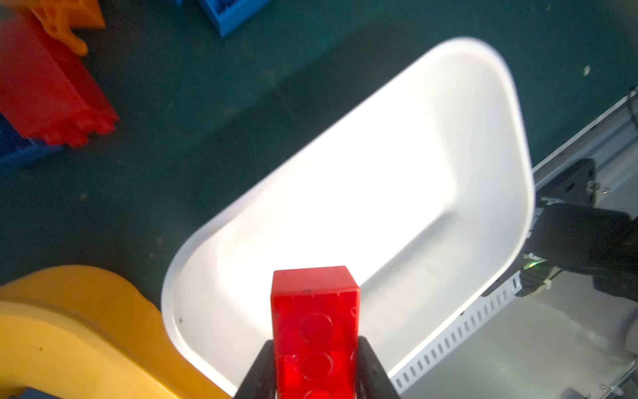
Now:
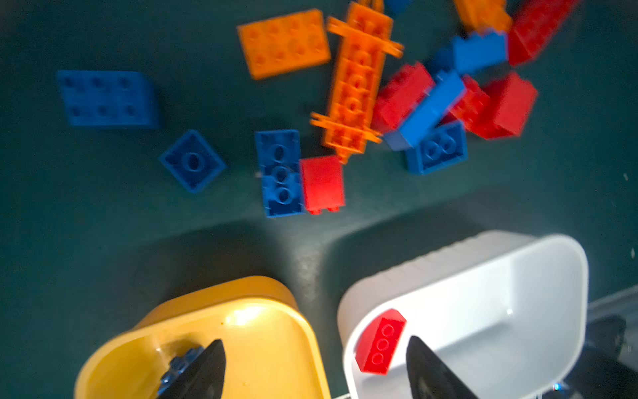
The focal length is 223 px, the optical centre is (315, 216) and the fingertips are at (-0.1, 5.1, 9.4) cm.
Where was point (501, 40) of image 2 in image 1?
out of view
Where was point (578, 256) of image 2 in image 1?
[493, 70]
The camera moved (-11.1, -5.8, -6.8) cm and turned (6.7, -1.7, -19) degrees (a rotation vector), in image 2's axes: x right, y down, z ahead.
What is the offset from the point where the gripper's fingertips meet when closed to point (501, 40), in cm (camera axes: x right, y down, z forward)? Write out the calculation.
In image 1: out of view, so can't triangulate
Depth ~ 18.4 cm
Right of the camera ~ 15.4 cm
Down from the camera ~ -13.6 cm
From the fingertips = (right, down, depth) - fingertips = (15.4, -13.6, 18.4) - (-0.1, 5.1, 9.4) = (15.5, -18.7, 9.0) cm
Between the fingers? no
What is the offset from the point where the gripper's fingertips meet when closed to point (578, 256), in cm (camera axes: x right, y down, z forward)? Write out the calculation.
In image 1: (493, 70)
Lens distortion: small, but non-square pixels can throw off triangulation
Depth ~ 19.7 cm
Right of the camera ~ 23.3 cm
Down from the camera ~ 3.2 cm
From the fingertips = (right, down, depth) - fingertips = (23.3, 3.2, 19.7) - (-0.1, 5.1, 9.4) = (23.4, -1.9, 10.3) cm
Between the fingers? no
